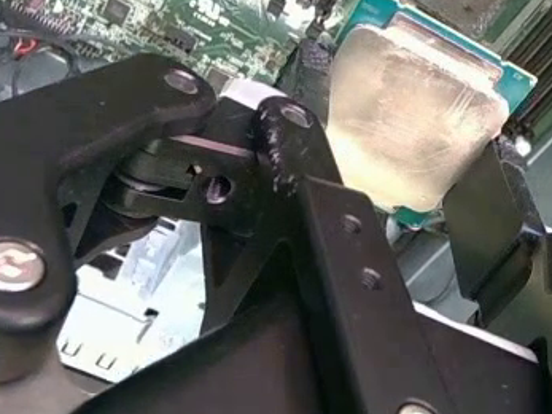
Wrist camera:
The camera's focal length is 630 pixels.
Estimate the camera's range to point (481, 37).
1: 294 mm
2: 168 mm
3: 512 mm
1
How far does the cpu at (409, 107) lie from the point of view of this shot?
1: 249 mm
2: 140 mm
2
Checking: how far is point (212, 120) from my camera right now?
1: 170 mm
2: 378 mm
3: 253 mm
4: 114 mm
4
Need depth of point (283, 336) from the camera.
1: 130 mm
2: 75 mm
2
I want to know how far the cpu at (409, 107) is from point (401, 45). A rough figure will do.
15 mm
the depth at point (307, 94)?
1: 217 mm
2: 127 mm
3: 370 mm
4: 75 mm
2
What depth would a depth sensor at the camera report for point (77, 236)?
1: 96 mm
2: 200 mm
1
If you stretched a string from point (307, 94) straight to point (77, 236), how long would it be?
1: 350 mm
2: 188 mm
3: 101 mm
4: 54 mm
4
